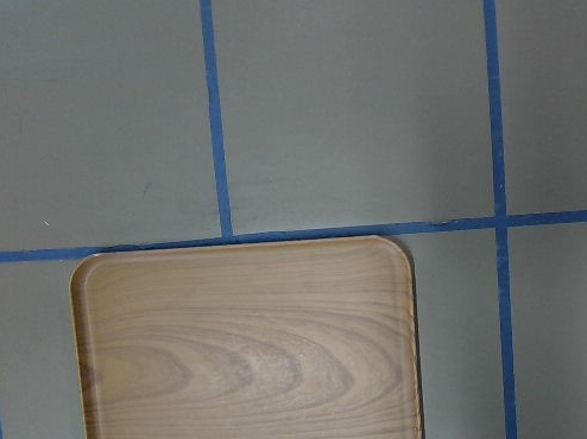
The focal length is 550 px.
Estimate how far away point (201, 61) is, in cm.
48.7
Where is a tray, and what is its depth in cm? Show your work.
Pixel: (264, 354)
Edge pixels: (81, 378), (416, 357)
Apparent size = √((416 − 81)² + (378 − 357)²) = 336 px
Physical size ≈ 31.3 cm
Distance = focal length × physical size ÷ apparent size = 550 × 31.3 ÷ 336 = 51.2 cm
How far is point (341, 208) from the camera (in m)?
0.490
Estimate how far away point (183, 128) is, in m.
0.493
